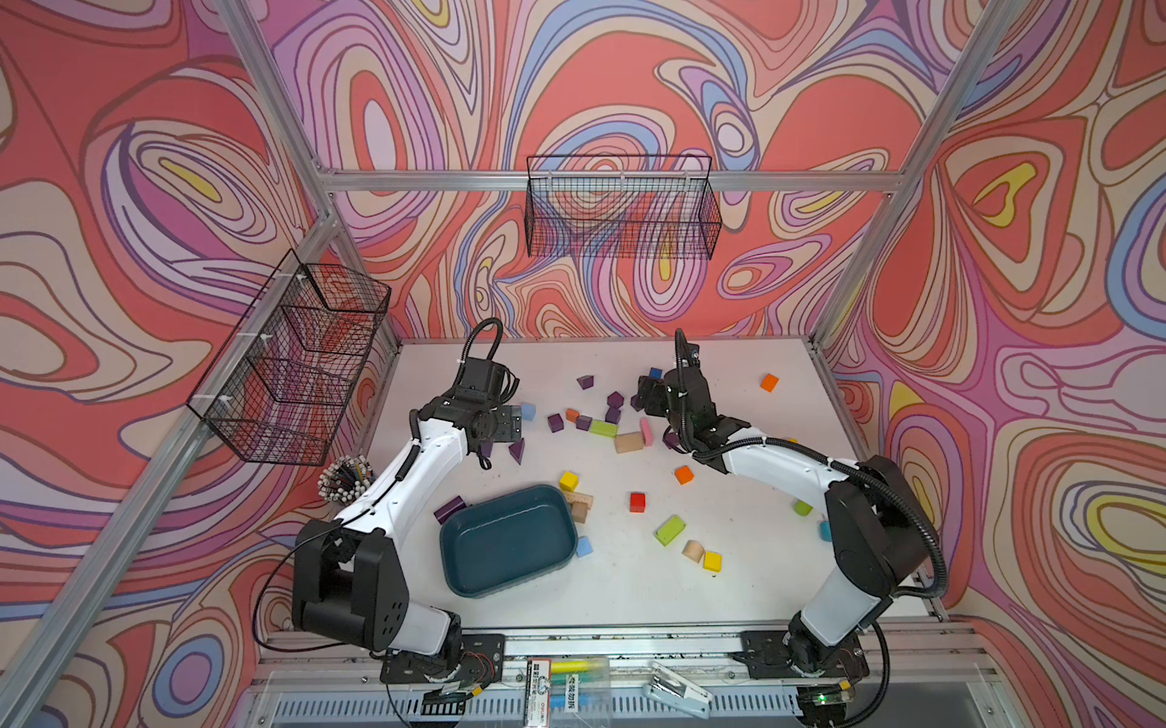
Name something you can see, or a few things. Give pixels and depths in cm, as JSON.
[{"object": "round wood brick", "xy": [693, 549], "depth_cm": 86.1}, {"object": "yellow cube brick", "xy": [713, 562], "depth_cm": 85.0}, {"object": "natural wood block", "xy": [626, 443], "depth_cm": 101.7}, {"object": "lime green long brick", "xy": [609, 430], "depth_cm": 104.0}]
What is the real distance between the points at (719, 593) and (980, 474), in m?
0.49
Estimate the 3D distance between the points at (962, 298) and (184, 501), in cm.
127.8
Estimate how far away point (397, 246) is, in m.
1.04
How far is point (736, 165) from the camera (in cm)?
91.6
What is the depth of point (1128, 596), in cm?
55.2
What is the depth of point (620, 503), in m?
0.92
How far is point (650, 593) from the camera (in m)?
0.82
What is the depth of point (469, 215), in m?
0.99
